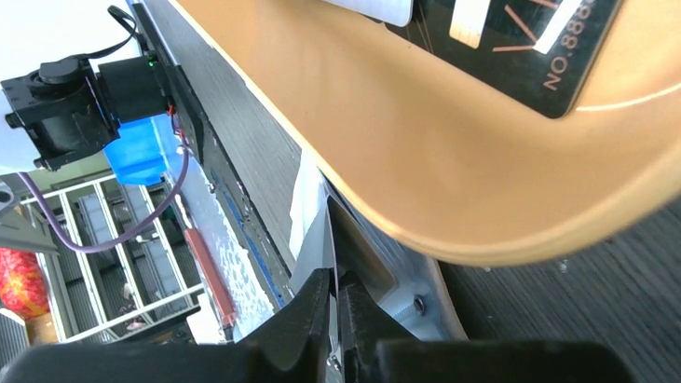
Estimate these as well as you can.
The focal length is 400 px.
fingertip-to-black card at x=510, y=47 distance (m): 0.098
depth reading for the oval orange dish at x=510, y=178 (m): 0.065
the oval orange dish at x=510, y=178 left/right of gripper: right
